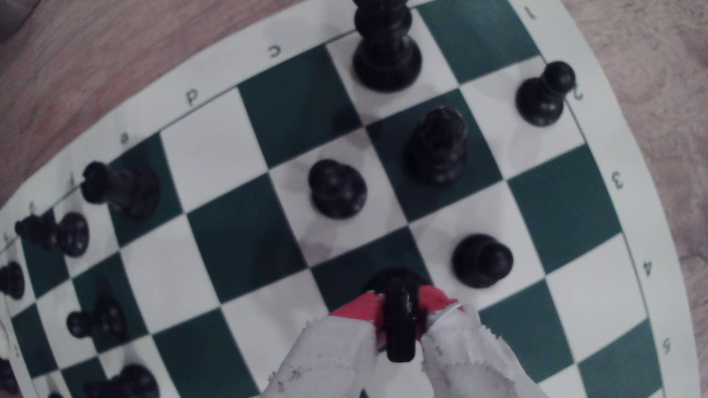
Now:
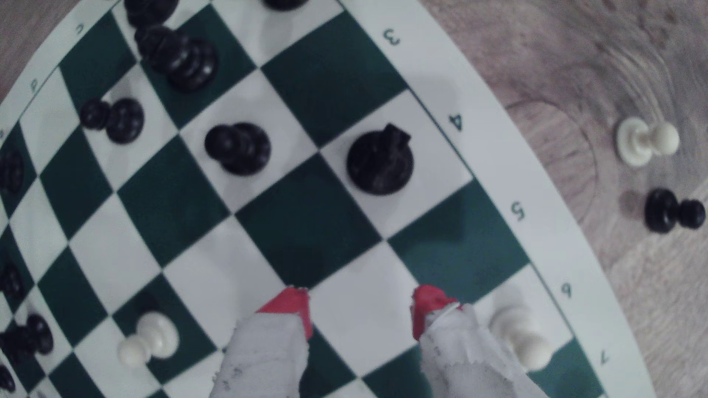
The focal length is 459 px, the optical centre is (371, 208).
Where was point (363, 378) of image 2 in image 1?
out of view
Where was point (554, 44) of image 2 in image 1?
out of view
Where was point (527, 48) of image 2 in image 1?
[698, 210]
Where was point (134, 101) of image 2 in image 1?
[361, 174]
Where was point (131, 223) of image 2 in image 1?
[327, 305]
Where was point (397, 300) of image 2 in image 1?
out of view
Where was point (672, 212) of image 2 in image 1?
out of view
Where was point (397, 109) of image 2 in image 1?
[613, 250]
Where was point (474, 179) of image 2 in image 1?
[649, 317]
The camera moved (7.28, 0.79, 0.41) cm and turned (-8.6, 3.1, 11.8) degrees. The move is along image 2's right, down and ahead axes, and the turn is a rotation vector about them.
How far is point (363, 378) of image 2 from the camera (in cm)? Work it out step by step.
Same point in image 1: out of view, so can't triangulate
Depth by eye ≈ 15.3 cm
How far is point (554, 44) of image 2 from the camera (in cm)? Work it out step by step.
Same point in image 1: out of view, so can't triangulate
Depth by eye ≈ 14.6 cm
